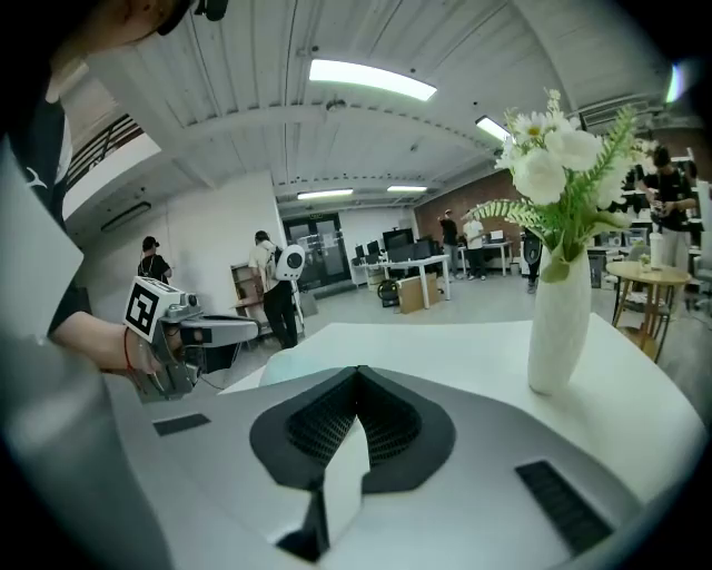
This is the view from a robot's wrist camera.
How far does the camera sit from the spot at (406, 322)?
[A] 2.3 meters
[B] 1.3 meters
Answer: A
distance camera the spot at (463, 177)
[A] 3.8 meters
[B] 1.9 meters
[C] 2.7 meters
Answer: A
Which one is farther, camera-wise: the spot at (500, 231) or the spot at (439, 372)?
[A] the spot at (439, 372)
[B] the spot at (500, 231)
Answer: B
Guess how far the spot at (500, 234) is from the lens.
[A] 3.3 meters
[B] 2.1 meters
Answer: A
